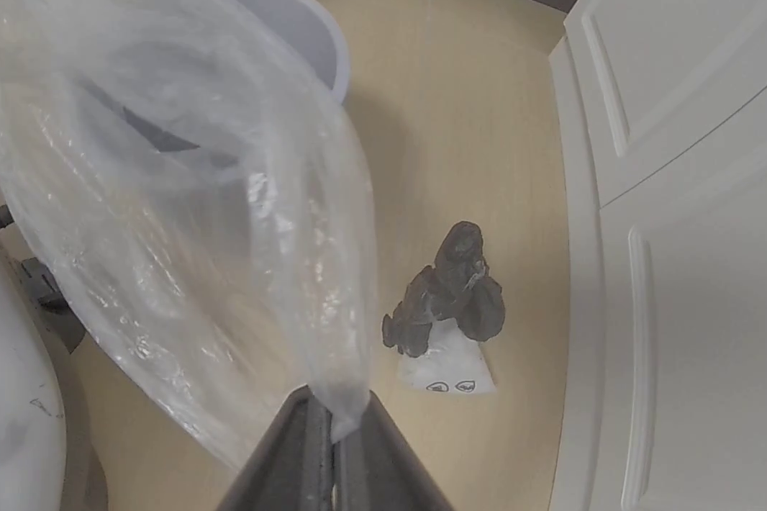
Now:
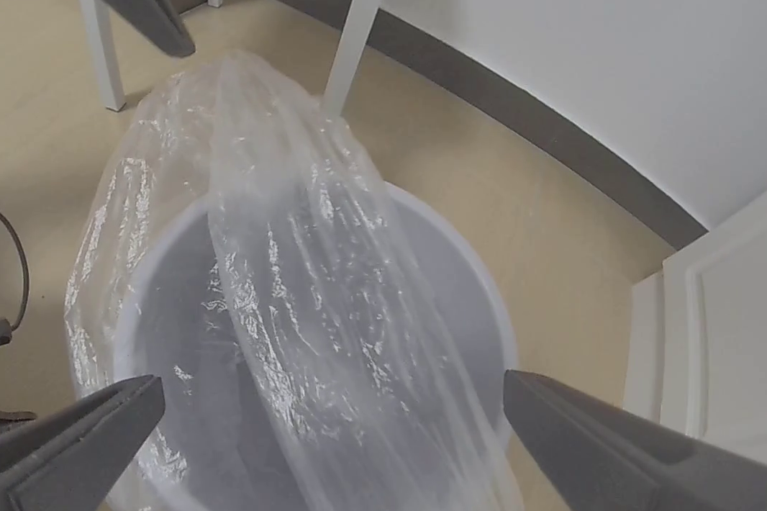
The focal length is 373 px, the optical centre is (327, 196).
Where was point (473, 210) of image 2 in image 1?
[370, 26]
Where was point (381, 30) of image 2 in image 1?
out of view
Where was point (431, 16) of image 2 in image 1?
out of view
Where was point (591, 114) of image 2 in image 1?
out of view
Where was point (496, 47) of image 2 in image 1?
out of view
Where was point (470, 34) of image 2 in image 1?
out of view
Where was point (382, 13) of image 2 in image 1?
out of view
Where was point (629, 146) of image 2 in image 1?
out of view
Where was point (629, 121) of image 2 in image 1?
out of view
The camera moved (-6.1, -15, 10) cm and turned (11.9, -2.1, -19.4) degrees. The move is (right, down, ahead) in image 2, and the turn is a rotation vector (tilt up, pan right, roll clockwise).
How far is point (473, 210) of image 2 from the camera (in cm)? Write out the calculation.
Match in image 1: (370, 26)
Lens distortion: too large to triangulate
Estimated depth ≈ 58.7 cm
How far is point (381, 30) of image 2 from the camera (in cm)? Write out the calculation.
Match in image 1: out of view, so can't triangulate
Estimated depth ≈ 75.2 cm
